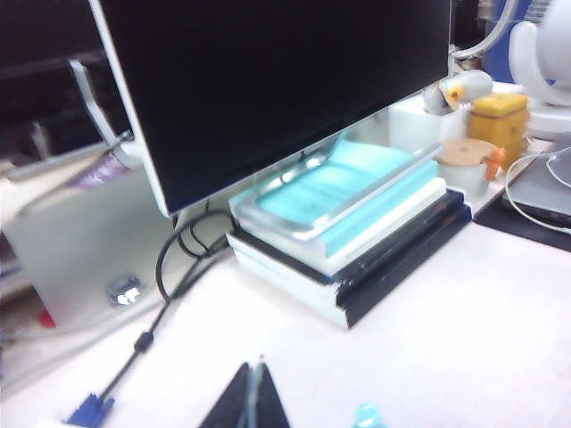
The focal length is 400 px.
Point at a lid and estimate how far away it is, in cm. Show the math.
Position in the image: (494, 104)
Edges: (472, 105), (525, 105)
Size in pixels = 525 - 472 = 53 px
True size: about 8.2 cm
Distance from the camera = focal length * true size / size in pixels = 400 * 8.2 / 53 = 61.9 cm
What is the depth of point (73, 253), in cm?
49.5
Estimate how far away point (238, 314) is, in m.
0.498
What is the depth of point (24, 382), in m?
0.456
